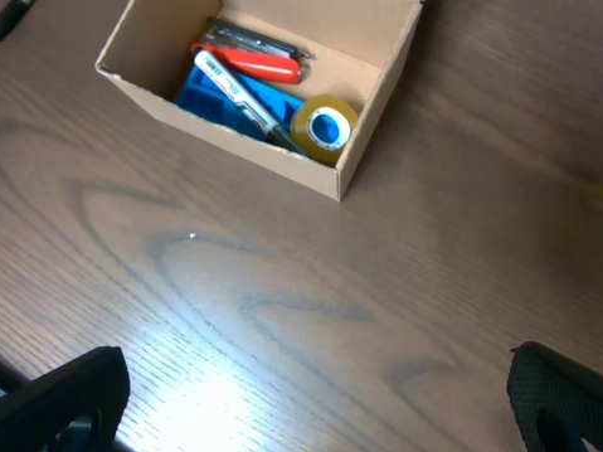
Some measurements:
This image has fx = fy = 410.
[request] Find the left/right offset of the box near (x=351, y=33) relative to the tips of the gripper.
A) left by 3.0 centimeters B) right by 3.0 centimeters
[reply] B)
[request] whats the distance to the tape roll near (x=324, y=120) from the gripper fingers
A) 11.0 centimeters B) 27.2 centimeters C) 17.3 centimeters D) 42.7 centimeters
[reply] B)
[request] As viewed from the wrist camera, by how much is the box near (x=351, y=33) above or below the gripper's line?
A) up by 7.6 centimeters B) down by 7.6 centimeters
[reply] A)
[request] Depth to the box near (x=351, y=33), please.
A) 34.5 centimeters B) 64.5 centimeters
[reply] A)
